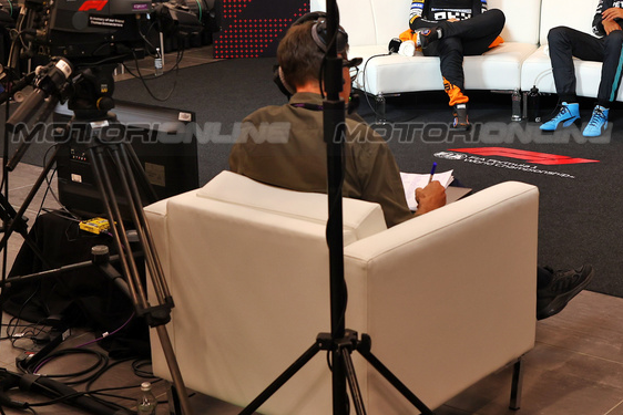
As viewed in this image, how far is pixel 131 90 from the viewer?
7553mm

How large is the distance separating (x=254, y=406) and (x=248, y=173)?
62 centimetres

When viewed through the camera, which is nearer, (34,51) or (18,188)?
(34,51)

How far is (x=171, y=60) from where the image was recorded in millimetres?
8785

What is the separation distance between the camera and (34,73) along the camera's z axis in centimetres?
270

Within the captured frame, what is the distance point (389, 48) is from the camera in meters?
6.77

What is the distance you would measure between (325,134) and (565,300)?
4.66ft

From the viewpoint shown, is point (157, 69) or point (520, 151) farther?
point (157, 69)

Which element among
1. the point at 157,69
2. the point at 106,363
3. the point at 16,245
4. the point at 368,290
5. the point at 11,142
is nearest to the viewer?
the point at 368,290

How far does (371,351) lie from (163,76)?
585 centimetres

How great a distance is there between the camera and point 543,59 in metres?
6.55

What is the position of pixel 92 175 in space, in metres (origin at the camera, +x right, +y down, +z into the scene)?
(-0.72, -0.11, 3.66)

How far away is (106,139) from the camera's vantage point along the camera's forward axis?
2.87 metres

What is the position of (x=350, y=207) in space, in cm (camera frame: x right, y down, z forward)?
(9, 0, 264)

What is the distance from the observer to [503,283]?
288 cm

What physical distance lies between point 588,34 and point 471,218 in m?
4.15

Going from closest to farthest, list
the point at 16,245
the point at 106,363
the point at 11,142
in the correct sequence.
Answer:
the point at 106,363 < the point at 16,245 < the point at 11,142

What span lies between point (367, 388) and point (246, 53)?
20.8ft

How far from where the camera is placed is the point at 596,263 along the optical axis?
4.25 m

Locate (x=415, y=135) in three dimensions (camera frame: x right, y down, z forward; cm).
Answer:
(60, -42, 637)

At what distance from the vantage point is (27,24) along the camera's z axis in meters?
2.70

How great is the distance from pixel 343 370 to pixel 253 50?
6447 mm

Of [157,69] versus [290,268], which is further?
[157,69]
